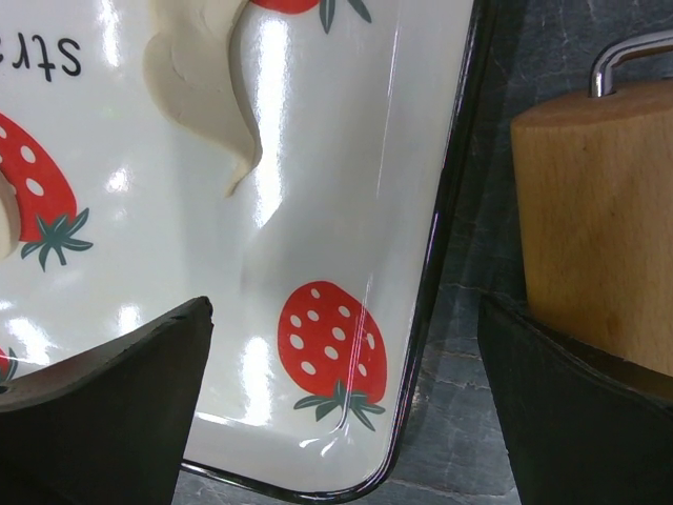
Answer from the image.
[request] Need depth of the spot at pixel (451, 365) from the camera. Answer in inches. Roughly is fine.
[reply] around 6 inches
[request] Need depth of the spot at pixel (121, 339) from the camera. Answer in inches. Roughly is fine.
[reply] around 4 inches
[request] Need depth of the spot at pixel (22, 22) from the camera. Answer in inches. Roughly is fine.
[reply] around 6 inches
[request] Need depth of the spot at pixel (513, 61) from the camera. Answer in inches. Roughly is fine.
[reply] around 5 inches
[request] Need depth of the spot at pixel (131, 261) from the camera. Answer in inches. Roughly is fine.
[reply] around 7 inches
